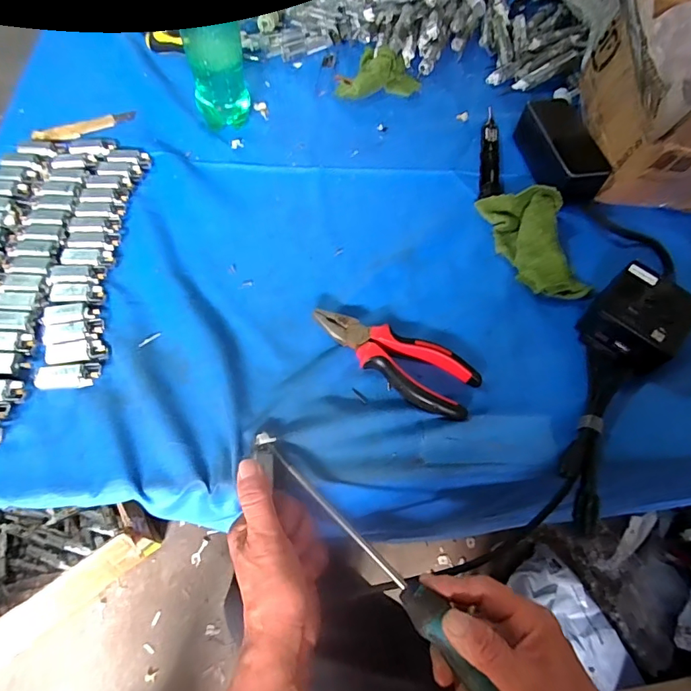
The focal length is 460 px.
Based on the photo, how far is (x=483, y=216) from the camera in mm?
501

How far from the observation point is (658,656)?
792 mm

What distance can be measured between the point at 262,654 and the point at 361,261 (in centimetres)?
34.3

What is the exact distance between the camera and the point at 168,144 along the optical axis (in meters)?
0.53

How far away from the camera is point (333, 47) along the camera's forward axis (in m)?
0.63

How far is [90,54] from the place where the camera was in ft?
1.99

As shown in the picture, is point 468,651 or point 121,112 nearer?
point 468,651

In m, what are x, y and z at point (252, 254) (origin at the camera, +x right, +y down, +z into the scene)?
(-0.095, -0.093, 0.465)

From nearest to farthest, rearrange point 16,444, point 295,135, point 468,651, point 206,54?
1. point 468,651
2. point 16,444
3. point 206,54
4. point 295,135

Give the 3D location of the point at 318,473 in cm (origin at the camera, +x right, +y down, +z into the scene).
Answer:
(-2.2, 10.3, 36.6)

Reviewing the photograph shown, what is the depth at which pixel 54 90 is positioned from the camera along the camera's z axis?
566 mm

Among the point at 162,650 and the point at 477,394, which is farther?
the point at 162,650

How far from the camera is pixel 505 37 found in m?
0.63

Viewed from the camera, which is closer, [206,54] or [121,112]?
[206,54]

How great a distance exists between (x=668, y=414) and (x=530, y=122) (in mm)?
366

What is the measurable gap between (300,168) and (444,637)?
18.42 inches

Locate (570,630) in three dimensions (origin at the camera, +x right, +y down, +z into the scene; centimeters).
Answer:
(41.7, 52.8, 84.4)

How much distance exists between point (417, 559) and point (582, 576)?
1.067 feet

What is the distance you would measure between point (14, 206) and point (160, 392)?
0.870 feet

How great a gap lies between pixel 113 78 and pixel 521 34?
1.796 ft

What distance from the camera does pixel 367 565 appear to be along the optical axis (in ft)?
2.85

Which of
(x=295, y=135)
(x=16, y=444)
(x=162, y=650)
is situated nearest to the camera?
(x=16, y=444)

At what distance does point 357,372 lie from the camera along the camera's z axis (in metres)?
0.41
